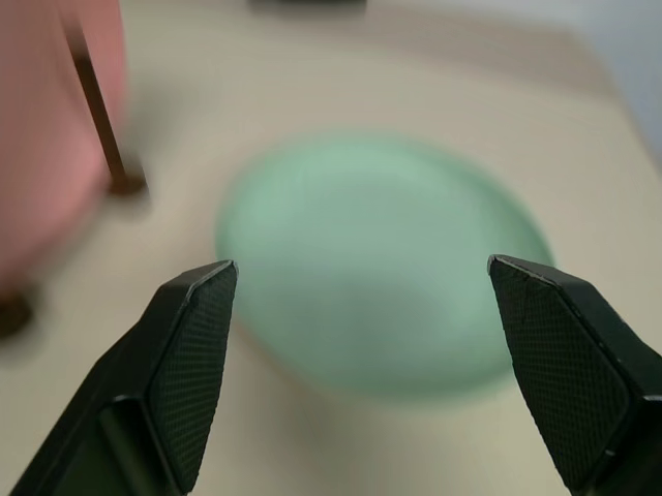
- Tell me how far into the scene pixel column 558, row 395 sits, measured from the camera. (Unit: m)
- 0.073 m
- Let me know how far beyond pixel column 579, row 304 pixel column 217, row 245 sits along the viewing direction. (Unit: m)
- 0.176 m
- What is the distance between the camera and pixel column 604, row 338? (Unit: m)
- 0.064 m
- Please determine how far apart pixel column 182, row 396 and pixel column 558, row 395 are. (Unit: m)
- 0.066 m
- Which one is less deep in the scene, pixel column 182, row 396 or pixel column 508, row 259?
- pixel column 182, row 396
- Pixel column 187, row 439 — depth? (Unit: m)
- 0.070 m
